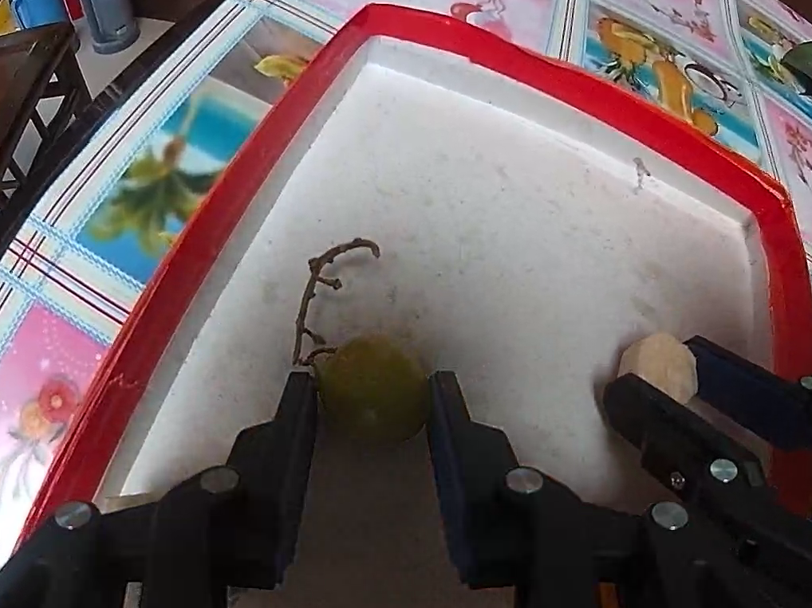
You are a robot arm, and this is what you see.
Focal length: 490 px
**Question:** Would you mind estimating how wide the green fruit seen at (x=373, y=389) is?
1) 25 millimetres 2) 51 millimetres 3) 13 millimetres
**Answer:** 1)

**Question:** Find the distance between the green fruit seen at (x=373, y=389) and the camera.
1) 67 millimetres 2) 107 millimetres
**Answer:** 2)

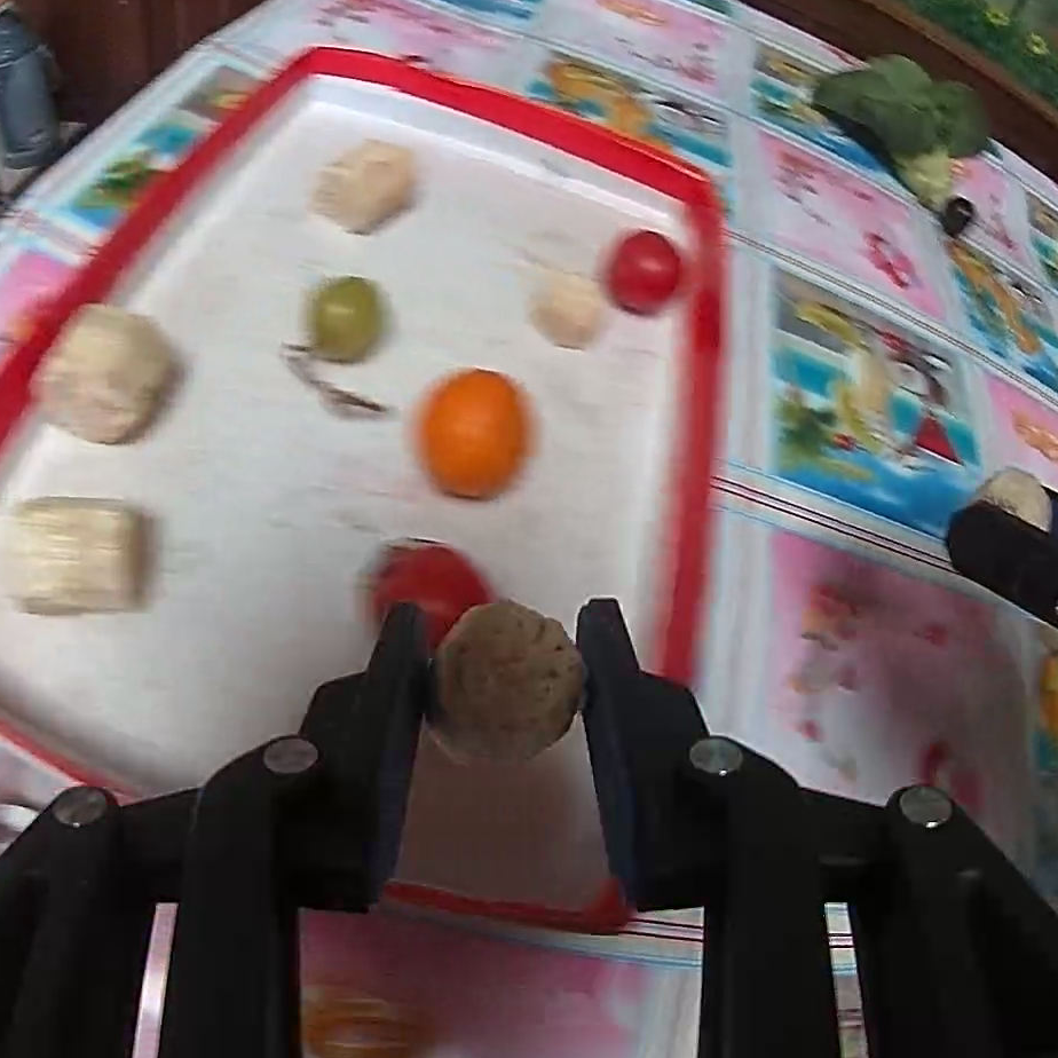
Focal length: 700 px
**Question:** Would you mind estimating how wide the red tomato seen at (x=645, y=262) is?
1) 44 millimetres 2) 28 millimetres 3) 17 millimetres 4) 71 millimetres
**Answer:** 2)

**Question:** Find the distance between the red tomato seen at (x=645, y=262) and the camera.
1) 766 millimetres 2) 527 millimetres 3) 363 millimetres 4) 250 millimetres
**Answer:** 4)

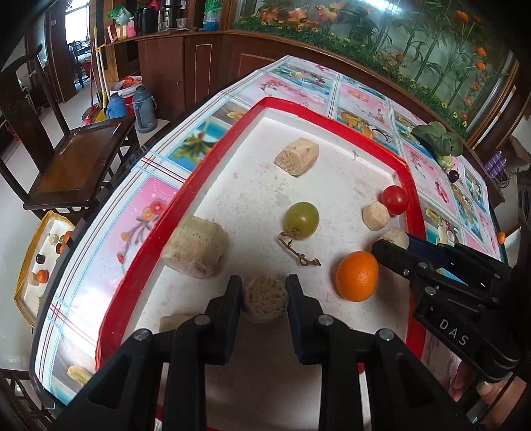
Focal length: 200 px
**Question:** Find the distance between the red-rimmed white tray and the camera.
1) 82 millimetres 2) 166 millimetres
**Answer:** 2)

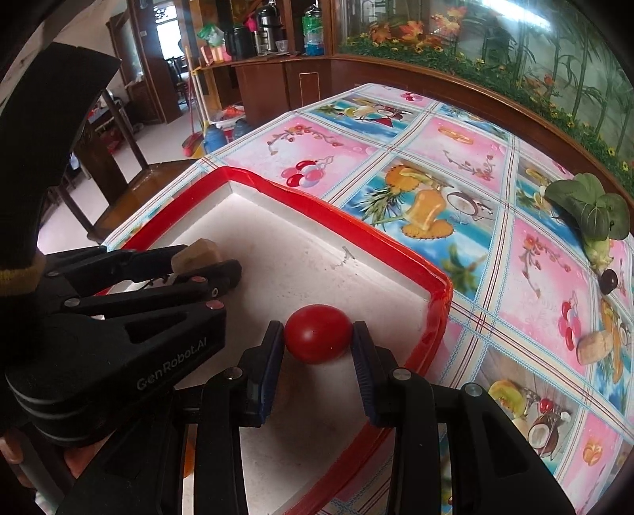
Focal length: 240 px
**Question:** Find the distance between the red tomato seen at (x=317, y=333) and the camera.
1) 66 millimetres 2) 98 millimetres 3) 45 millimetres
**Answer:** 2)

